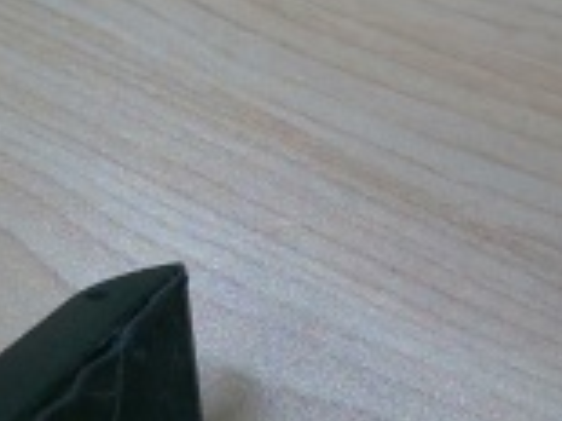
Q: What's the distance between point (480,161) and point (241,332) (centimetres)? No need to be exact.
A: 4cm
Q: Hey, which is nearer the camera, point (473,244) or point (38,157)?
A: Point (473,244)
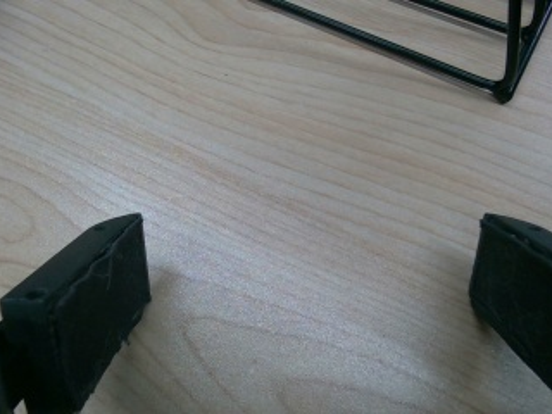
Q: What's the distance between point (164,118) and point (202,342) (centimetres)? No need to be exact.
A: 8cm
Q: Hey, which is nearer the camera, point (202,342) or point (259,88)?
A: Point (202,342)
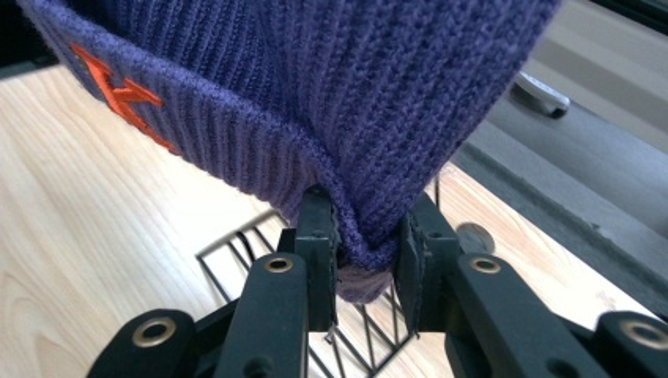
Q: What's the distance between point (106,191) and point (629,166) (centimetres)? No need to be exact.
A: 189cm
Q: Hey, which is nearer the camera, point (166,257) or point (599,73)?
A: Point (166,257)
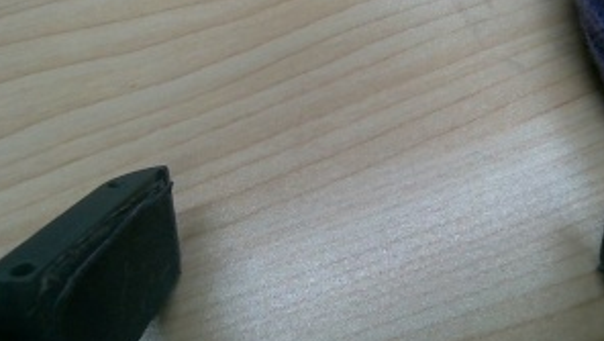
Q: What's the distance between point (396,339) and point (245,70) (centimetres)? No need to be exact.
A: 8cm
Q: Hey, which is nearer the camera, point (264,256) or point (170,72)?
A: Point (264,256)
